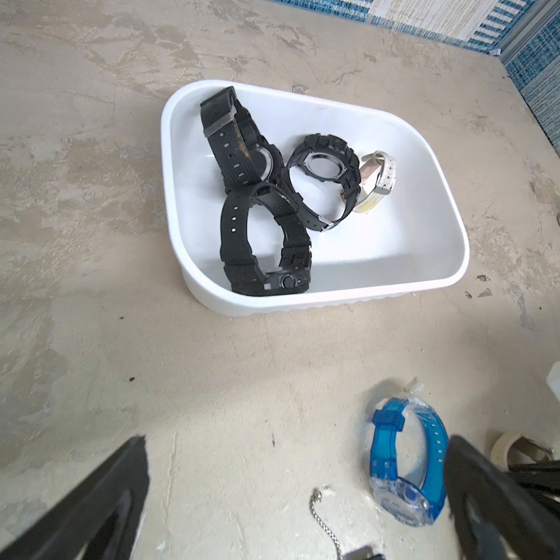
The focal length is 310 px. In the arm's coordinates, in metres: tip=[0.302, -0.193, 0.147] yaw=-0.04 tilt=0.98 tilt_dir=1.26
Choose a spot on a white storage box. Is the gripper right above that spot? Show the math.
White storage box: pixel (398, 249)
Where the gripper would land: (223, 442)
Offset right in the image ≈ 0.161 m
Offset up in the image ≈ 0.165 m
Image right, in the arm's axes = (cos(yaw), sin(yaw)) = (cos(-0.04), sin(-0.04)) = (0.999, -0.040)
Image up, in the arm's axes = (-sin(yaw), cos(yaw)) = (0.040, 0.999)
Move = offset right × image right + offset up × image up = 0.161 × (0.999, -0.040) + 0.165 × (0.040, 0.999) = (0.167, 0.158) m
New position = tip + move = (0.302, -0.193) + (0.167, 0.158) = (0.469, -0.035) m
Length of the move = √(0.167² + 0.158²) = 0.230 m
Lined up (within 0.02 m)? 0.230 ≥ 0.02, so no
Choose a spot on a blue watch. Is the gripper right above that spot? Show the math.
Blue watch: pixel (413, 504)
Where the gripper would land: (223, 442)
Offset right in the image ≈ 0.119 m
Offset up in the image ≈ -0.033 m
Image right, in the arm's axes = (cos(yaw), sin(yaw)) = (cos(-0.04), sin(-0.04)) = (0.999, -0.040)
Image up, in the arm's axes = (-sin(yaw), cos(yaw)) = (0.040, 0.999)
Move = offset right × image right + offset up × image up = 0.119 × (0.999, -0.040) + (-0.033) × (0.040, 0.999) = (0.118, -0.038) m
New position = tip + move = (0.302, -0.193) + (0.118, -0.038) = (0.420, -0.231) m
Length of the move = √(0.118² + (-0.038)²) = 0.124 m
Lined up (within 0.02 m)? 0.124 ≥ 0.02, so no
